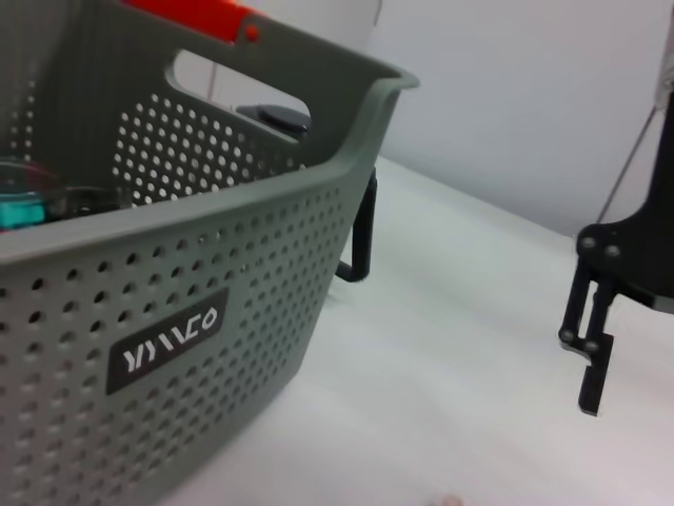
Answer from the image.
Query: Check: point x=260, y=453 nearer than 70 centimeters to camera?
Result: yes
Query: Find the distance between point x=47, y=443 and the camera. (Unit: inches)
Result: Looks like 7.8 inches.
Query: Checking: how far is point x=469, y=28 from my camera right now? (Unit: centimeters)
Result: That's 85.7 centimeters.
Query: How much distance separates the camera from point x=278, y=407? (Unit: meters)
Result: That's 0.372 meters.
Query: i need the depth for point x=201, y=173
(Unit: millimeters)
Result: About 433 millimeters from the camera.
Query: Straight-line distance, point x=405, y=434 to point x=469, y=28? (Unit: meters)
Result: I get 0.640 meters.
